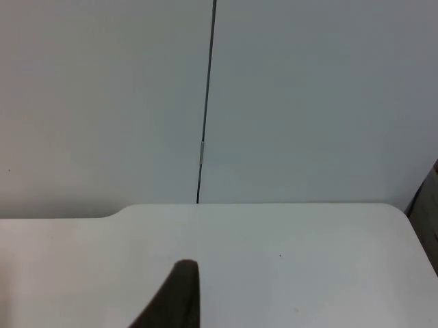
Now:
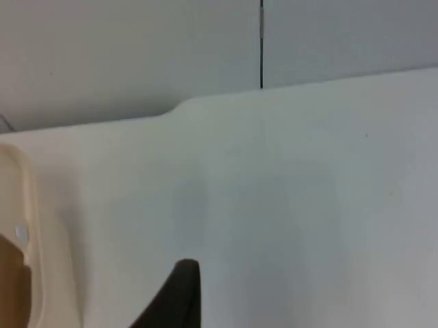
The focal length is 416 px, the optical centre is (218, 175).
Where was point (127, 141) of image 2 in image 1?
[69, 238]
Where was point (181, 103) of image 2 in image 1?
[125, 208]
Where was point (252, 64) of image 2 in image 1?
[192, 183]
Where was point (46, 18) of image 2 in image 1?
[16, 127]
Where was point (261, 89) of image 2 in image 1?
[198, 204]
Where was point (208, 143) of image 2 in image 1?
[145, 248]
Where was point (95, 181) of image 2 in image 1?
[32, 275]
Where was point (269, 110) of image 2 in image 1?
[203, 223]
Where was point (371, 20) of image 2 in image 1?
[288, 162]
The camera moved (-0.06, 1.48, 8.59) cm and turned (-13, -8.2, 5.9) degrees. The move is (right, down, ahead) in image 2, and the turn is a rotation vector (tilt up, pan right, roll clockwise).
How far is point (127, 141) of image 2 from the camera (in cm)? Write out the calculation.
In image 1: (69, 238)
Lens distortion: small
With the camera's turn undone = (69, 238) rotated by (13, 8.2, -5.9) degrees = (137, 154)
Shift in y = 154 - 141 = 13 px
Pixels from centre = 154 - 175 = -21 px
Depth = (focal length * move down - pixels from centre * move ahead) / shift = (416 * 1.48 - (-21) * 8.59) / 13 = (615.68 - (-180.39)) / 13 = 796.07 / 13 = 61.2 cm
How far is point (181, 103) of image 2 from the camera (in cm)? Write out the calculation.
In image 1: (125, 208)
Lens distortion: small
With the camera's turn undone = (125, 208) rotated by (13, 8.2, -5.9) degrees = (185, 120)
Shift in y = 120 - 103 = 17 px
Pixels from centre = 120 - 175 = -55 px
Depth = (focal length * move down - pixels from centre * move ahead) / shift = (416 * 1.48 - (-55) * 8.59) / 17 = (615.68 - (-472.45)) / 17 = 1088.13 / 17 = 64.0 cm
